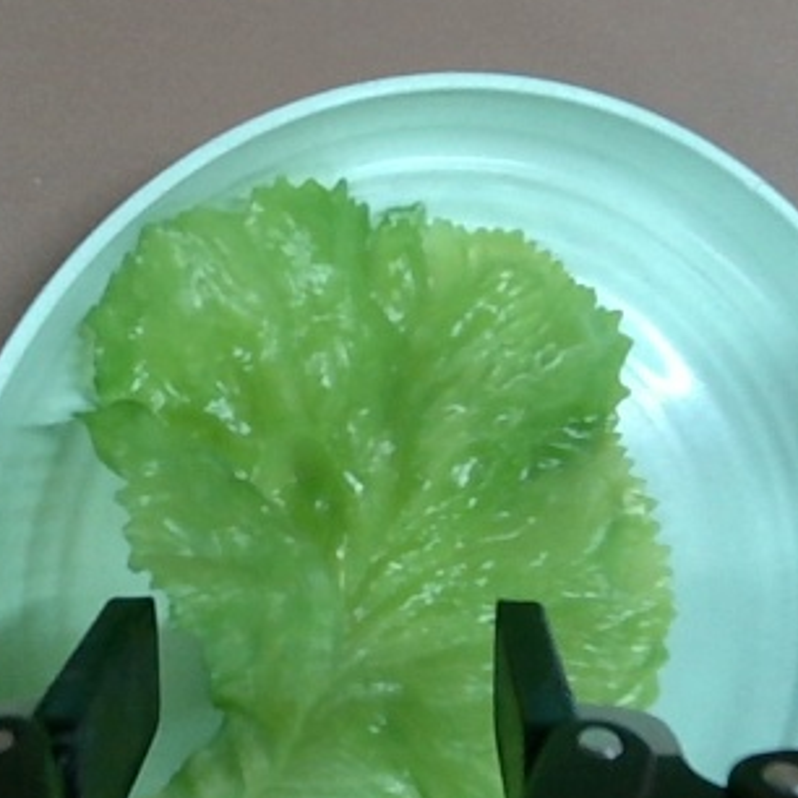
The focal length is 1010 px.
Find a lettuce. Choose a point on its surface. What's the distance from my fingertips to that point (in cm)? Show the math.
Where the fingertips would meet: pixel (322, 688), depth ≈ 16.4 cm
Lettuce: pixel (353, 418), depth ≈ 18.3 cm
Forward = object depth - fingertip depth = 18.3 - 16.4 = 1.9 cm
Right of the fingertips ≈ 0.4 cm
Down from the fingertips ≈ -4.2 cm
Total distance = √(forward² + right² + down²) = √(1.9² + 0.4² + (-4.2)²) = 4.6 cm
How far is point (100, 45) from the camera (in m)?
0.199
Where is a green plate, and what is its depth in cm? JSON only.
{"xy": [775, 418], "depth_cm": 21.0}
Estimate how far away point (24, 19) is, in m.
0.195
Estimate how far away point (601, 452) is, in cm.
19.7
